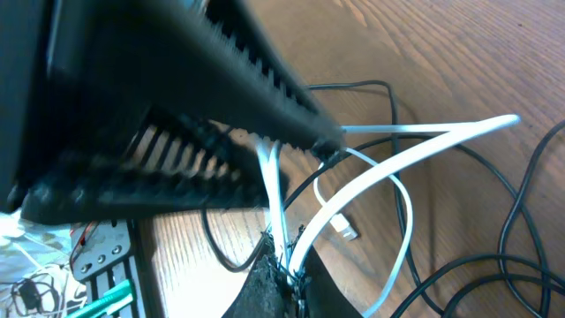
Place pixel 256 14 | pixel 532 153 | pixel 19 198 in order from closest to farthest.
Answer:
pixel 19 198
pixel 532 153
pixel 256 14

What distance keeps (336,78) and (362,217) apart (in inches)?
7.27

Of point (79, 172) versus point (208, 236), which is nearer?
point (79, 172)

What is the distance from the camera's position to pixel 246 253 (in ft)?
0.963

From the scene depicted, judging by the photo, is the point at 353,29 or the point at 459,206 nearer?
the point at 459,206

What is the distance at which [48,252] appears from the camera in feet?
4.385

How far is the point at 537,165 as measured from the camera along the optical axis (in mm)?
263

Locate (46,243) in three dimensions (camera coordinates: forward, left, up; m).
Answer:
(1.302, 1.073, -0.393)

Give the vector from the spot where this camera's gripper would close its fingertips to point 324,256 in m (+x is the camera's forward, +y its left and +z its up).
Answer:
(0.178, -0.043, -0.060)

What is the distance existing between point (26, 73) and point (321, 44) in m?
0.401

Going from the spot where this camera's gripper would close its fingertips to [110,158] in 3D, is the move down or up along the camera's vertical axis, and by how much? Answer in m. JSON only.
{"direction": "up", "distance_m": 0.035}

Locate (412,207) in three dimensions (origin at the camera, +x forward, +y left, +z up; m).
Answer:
(0.274, -0.127, -0.047)

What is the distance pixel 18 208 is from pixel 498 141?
35.3 cm

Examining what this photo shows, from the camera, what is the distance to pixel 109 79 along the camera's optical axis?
4.9cm

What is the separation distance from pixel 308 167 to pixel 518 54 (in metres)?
0.270

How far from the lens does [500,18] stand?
350 mm

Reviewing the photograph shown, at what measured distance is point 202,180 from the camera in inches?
3.44

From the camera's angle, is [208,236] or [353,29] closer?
[208,236]

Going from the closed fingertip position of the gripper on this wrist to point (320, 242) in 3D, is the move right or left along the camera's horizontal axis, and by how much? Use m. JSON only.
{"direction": "right", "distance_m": 0.039}

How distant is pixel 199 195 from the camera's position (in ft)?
0.280

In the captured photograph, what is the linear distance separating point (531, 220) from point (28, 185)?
33.1 cm

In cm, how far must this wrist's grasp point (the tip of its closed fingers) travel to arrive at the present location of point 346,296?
19.1

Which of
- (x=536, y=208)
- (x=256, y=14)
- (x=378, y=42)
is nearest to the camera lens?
(x=536, y=208)

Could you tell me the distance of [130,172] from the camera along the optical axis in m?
0.075

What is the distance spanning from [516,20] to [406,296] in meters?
0.350

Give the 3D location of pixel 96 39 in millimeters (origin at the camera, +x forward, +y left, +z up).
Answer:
(45, 29, 19)

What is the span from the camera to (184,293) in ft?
0.952
